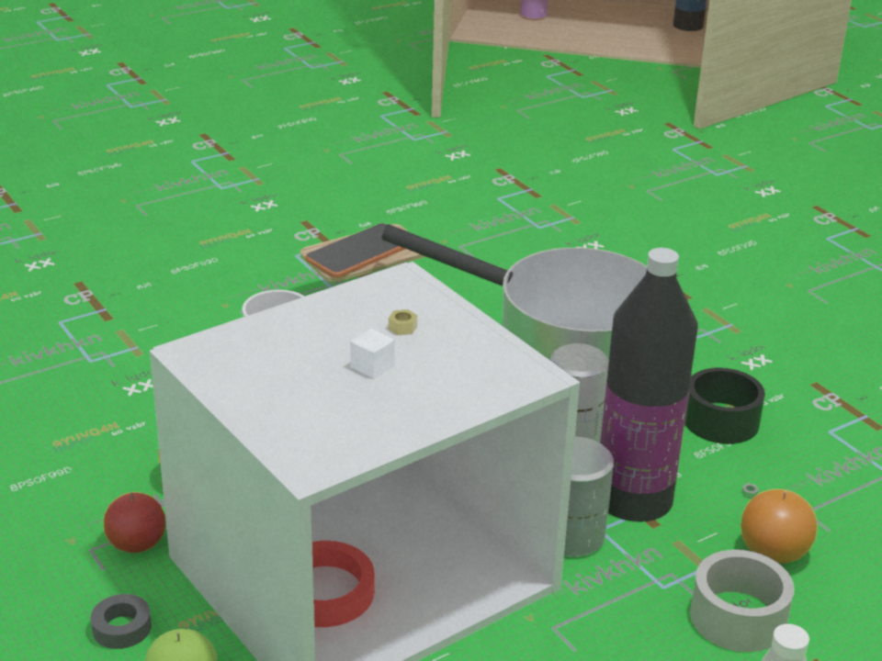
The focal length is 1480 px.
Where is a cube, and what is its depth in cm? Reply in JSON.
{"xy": [372, 353], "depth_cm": 136.9}
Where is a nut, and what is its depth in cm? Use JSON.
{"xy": [402, 322], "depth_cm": 144.1}
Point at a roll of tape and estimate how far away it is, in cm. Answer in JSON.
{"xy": [728, 393], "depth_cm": 180.2}
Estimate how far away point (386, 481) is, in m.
1.65
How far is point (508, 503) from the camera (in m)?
1.54
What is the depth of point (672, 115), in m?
2.54
